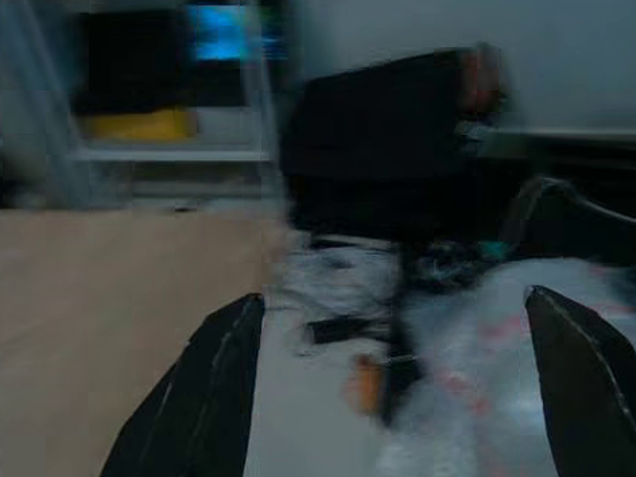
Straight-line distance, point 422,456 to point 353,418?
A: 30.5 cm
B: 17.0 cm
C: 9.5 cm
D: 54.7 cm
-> B: 17.0 cm
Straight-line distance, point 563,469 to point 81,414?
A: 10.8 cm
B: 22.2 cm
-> B: 22.2 cm
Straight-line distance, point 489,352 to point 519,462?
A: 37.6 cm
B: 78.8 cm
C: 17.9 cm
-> C: 17.9 cm
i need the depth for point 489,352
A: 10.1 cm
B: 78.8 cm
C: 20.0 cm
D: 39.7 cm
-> B: 78.8 cm
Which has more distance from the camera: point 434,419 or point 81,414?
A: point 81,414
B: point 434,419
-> B: point 434,419
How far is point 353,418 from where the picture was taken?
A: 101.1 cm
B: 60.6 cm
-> A: 101.1 cm
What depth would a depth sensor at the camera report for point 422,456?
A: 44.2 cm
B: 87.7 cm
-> B: 87.7 cm
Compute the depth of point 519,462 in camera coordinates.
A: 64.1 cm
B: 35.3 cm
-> A: 64.1 cm
